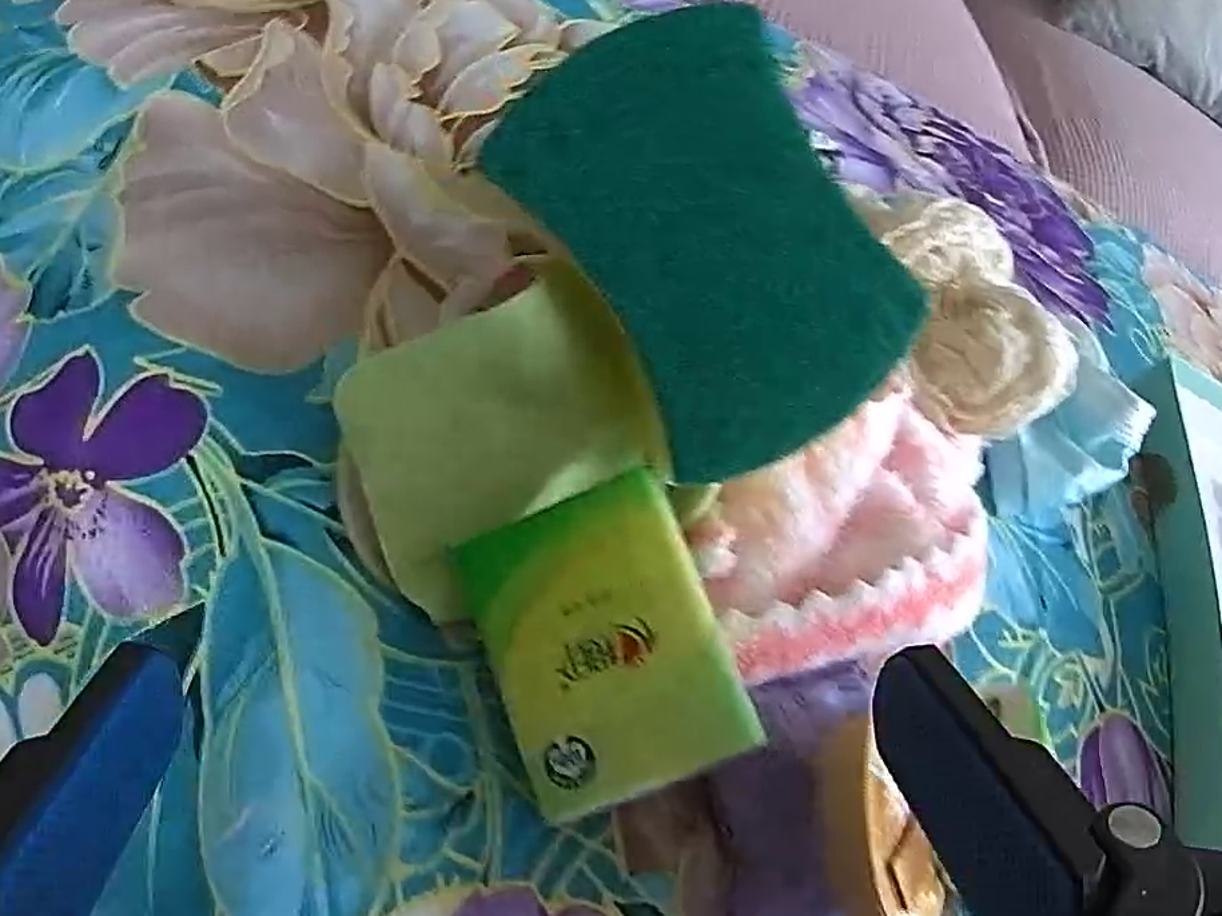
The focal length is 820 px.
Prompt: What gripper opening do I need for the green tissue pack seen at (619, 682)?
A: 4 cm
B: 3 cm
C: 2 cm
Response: A: 4 cm

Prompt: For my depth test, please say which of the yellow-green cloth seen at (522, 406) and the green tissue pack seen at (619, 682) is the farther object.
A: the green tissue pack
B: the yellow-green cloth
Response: B: the yellow-green cloth

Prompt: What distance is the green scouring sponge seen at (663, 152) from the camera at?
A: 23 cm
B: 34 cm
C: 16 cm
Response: C: 16 cm

